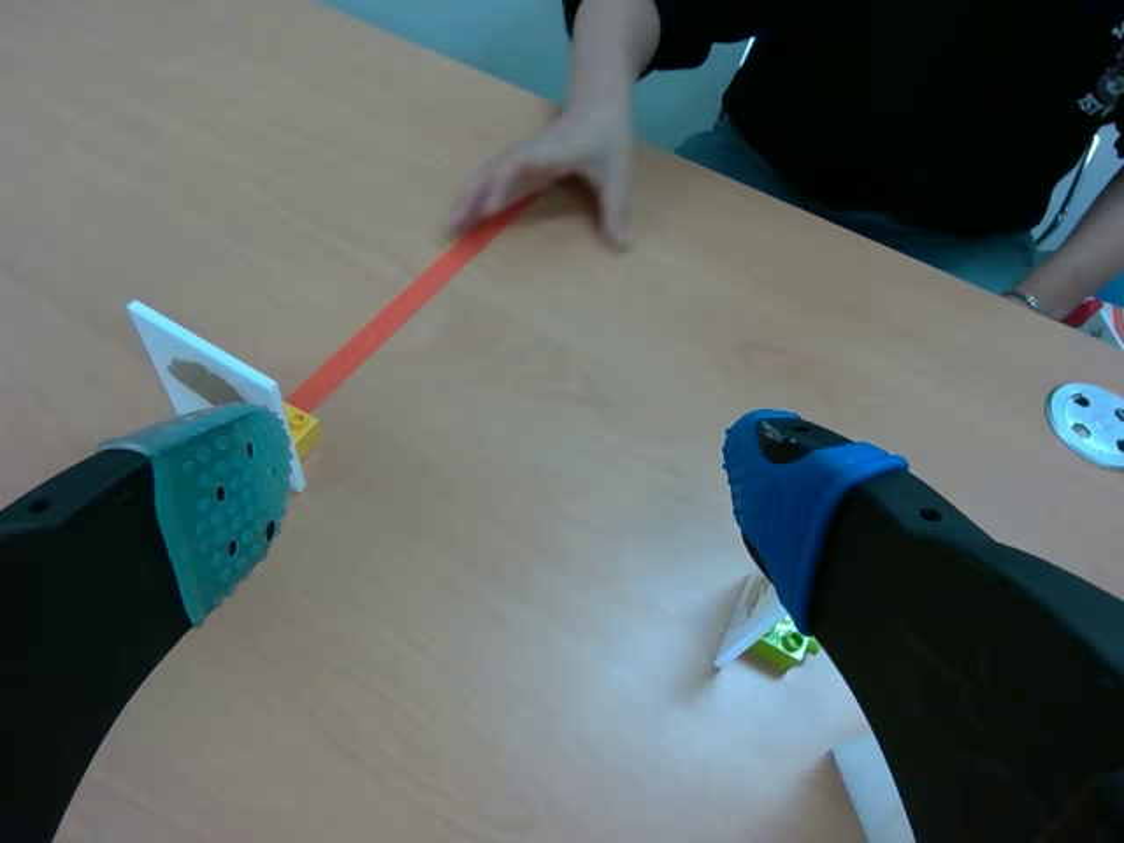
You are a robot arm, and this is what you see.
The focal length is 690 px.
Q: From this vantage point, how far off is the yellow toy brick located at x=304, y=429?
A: 401 millimetres from the camera.
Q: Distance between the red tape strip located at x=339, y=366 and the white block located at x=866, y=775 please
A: ~385 millimetres
